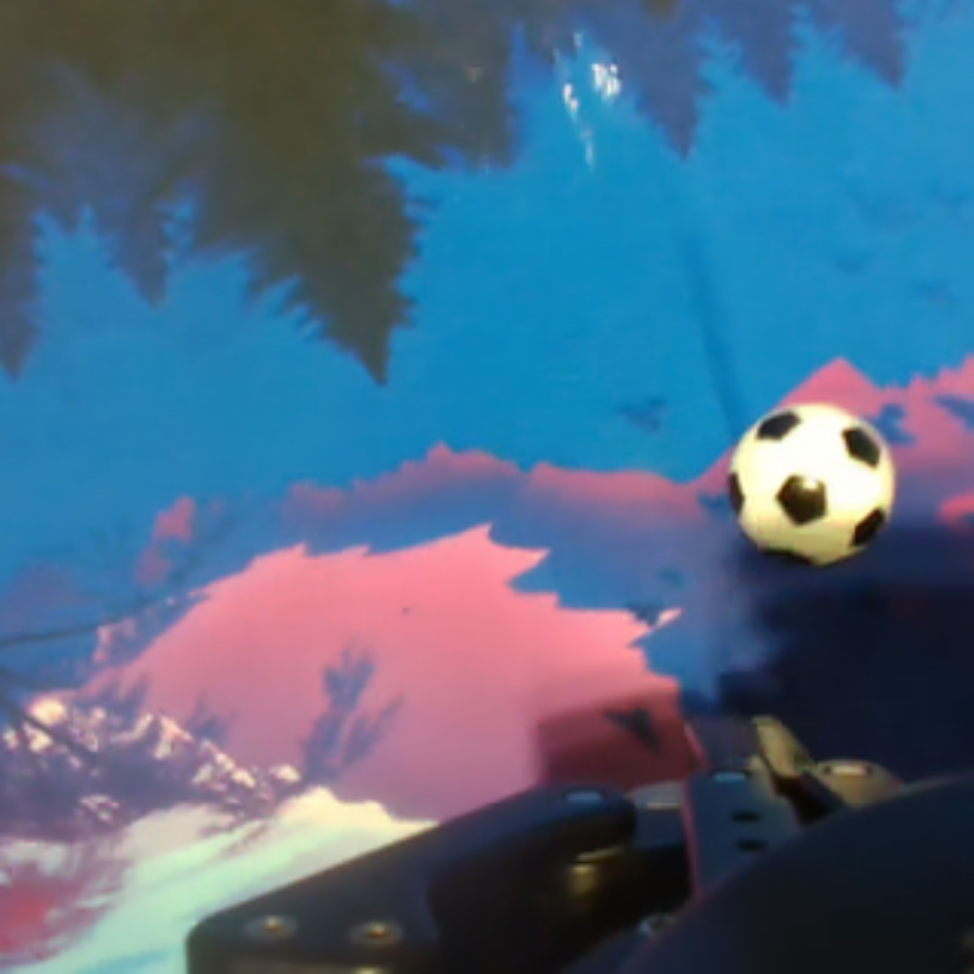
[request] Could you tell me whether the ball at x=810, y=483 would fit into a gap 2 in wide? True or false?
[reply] true
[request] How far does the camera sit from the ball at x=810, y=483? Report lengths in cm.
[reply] That's 28.8 cm.
